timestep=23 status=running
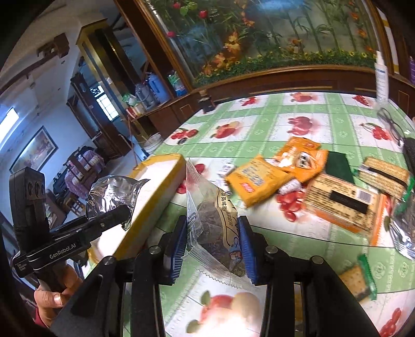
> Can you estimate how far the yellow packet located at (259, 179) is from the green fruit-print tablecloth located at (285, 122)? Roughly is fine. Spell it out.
twenty-two centimetres
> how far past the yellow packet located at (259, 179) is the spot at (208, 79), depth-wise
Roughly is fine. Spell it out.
one hundred two centimetres
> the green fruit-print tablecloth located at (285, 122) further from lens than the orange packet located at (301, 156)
yes
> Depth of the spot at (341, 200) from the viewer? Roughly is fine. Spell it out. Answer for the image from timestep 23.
fifteen centimetres
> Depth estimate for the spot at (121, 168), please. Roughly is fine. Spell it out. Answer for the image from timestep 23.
two hundred ninety-five centimetres
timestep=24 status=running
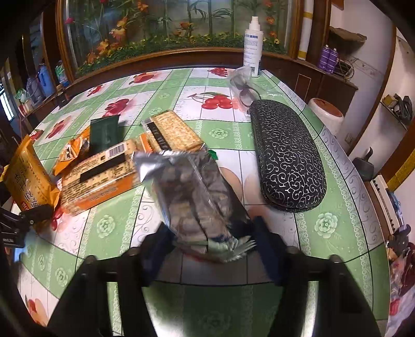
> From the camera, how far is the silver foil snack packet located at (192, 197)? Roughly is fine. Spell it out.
ten centimetres
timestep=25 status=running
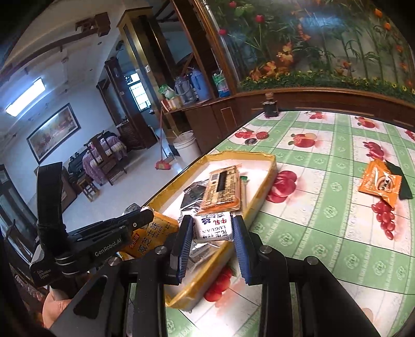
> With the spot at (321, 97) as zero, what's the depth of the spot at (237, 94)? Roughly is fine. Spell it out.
forty-seven centimetres
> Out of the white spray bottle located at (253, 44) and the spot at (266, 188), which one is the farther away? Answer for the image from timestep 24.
the white spray bottle located at (253, 44)
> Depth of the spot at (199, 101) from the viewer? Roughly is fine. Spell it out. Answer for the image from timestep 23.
sixty centimetres
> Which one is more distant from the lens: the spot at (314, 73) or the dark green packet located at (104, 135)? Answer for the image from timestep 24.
the spot at (314, 73)
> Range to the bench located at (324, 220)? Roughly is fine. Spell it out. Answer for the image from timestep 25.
eighteen centimetres
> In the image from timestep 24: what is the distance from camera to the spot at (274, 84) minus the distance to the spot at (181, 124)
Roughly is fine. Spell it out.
eleven centimetres
